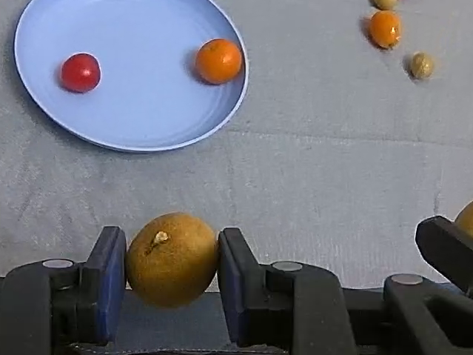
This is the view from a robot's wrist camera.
the orange_width = 4.1 centimeters
the red tomato distance from viewpoint = 42.2 centimeters
the blue plate at (115, 124) ↔ the brown-green round fruit at (171, 259) distance = 30.0 centimeters
the orange distance from viewpoint = 45.2 centimeters
